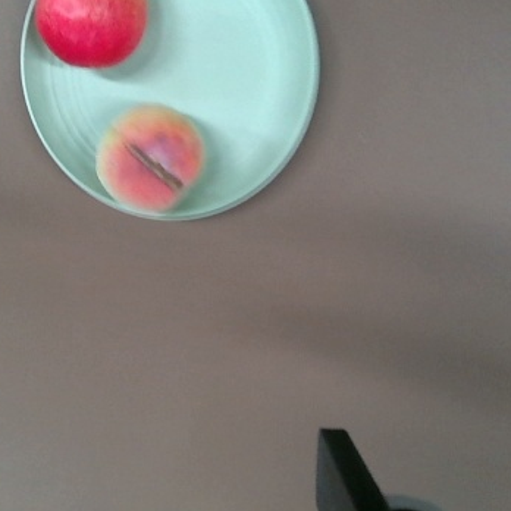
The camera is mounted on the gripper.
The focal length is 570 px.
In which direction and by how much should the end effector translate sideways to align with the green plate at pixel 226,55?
right: 4.0 cm
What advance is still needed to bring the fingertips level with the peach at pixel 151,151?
26.8 cm
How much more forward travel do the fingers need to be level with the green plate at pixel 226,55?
29.8 cm
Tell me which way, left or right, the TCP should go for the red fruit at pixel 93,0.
left
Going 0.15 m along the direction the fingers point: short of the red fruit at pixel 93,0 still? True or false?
true
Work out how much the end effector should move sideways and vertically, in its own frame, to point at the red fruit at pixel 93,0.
left: 5.7 cm, then up: 19.5 cm
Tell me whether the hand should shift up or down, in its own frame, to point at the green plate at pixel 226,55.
up
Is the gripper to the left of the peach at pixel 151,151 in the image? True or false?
false
